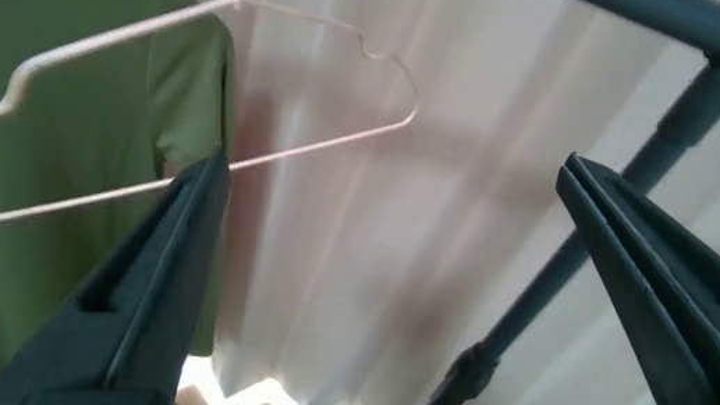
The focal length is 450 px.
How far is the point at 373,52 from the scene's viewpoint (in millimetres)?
498

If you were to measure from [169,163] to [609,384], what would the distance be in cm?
82.3

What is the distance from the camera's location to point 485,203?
652mm

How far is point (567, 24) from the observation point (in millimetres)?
458

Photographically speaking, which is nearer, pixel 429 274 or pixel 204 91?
pixel 204 91

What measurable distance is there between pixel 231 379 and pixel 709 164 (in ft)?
3.136

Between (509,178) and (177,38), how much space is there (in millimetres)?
444

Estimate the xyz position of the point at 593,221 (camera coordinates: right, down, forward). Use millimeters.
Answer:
(73, 6, 141)

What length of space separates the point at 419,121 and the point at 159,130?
31.6 centimetres

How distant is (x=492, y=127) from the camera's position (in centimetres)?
55.4

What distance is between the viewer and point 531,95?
52.1 centimetres

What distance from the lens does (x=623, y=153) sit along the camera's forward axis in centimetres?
57.0

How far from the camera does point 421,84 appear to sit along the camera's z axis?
51.9cm

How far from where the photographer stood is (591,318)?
0.763m

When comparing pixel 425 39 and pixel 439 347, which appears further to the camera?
pixel 439 347

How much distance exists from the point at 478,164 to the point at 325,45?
254 mm

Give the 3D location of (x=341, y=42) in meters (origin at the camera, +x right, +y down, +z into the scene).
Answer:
(-0.020, -0.176, 0.492)

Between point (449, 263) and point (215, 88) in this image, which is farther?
point (449, 263)

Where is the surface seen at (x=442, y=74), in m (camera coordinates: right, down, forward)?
(0.093, -0.146, 0.509)

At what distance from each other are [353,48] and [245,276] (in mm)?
488

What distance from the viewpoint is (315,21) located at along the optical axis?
478 mm
